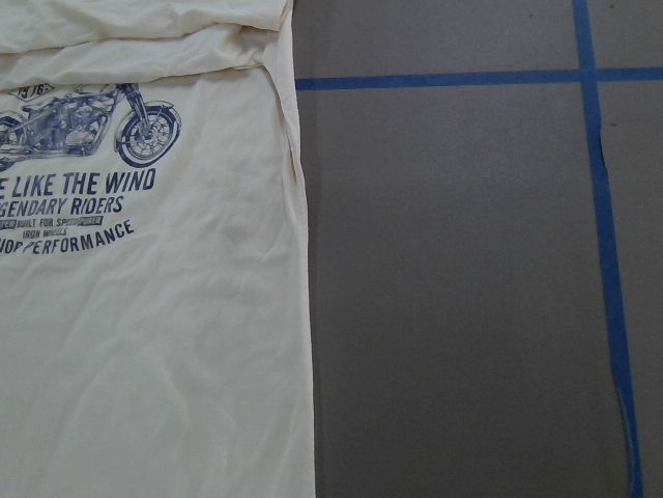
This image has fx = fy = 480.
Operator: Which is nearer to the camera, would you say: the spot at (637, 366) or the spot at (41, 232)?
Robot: The spot at (637, 366).
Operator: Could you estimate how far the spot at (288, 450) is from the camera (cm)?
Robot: 26.8 centimetres.
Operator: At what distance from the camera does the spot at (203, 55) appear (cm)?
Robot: 35.5 centimetres.
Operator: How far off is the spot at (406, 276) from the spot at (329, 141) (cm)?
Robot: 10.8 centimetres.
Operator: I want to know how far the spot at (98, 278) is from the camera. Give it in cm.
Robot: 31.5 centimetres.
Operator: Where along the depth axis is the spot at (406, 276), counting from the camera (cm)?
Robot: 29.2 centimetres.
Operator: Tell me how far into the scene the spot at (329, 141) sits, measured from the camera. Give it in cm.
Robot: 32.9 centimetres.
